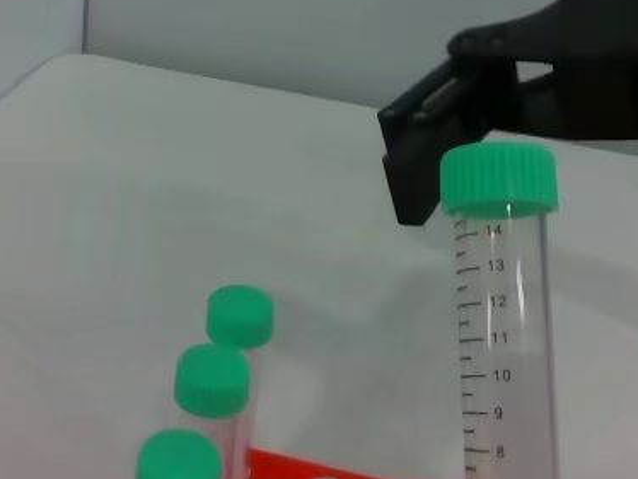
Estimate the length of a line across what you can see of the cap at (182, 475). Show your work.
True span: about 2.0 cm
Edges: (137, 475), (220, 475)
Span in pixels = 220 - 137 = 83 px
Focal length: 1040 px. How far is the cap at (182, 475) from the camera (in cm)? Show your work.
Depth = focal length * true span / span in pixels = 1040 * 2.0 / 83 = 25.1 cm
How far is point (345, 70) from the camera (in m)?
0.81
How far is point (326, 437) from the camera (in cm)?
44.5
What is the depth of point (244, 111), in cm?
75.6
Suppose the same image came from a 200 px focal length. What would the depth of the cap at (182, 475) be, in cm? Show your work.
Depth = focal length * true span / span in pixels = 200 * 2.0 / 83 = 4.8 cm
